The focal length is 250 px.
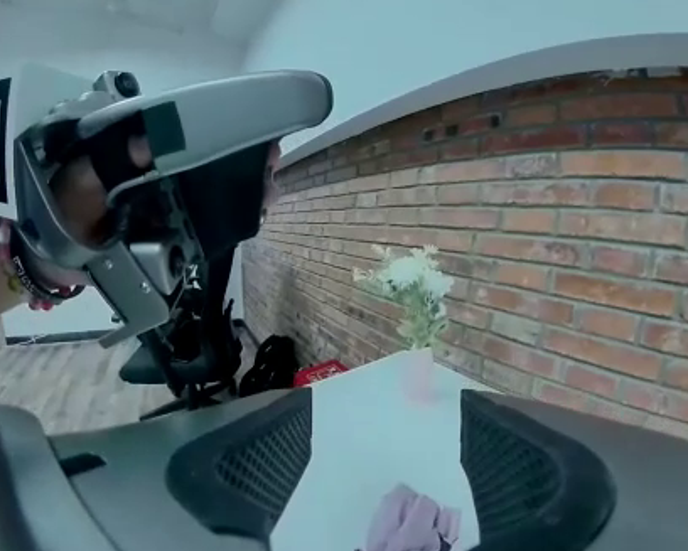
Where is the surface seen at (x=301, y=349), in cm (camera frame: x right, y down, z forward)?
(-25.1, 42.6, 145.3)

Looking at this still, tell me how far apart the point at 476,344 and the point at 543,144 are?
48.1cm

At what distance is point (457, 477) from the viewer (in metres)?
0.310

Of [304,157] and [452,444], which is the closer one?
[452,444]

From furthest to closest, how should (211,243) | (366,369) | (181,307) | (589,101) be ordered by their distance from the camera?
1. (181,307)
2. (366,369)
3. (589,101)
4. (211,243)

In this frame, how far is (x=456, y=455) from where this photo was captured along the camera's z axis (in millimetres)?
353

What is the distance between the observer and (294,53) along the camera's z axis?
1.082 meters

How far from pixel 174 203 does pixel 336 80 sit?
2.939 ft

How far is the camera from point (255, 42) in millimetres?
1824

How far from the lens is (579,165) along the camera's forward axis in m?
0.333

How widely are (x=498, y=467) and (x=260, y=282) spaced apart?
210.5 cm

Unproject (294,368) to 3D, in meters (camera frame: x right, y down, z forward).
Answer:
(-0.307, 0.559, 1.512)

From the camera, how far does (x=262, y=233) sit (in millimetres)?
1932

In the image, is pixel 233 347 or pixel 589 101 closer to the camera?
pixel 589 101

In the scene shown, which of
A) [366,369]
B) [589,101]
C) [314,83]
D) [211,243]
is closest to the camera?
[314,83]

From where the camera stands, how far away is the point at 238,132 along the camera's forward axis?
91 mm

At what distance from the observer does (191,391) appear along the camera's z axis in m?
1.384

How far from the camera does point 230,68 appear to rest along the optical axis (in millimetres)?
2201

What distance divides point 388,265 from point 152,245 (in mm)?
441

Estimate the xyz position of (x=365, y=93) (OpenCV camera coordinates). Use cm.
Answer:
(4.7, -52.4, 63.4)

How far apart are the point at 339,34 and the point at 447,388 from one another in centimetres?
120.9

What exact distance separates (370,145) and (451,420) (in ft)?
2.817

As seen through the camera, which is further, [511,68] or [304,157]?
[304,157]
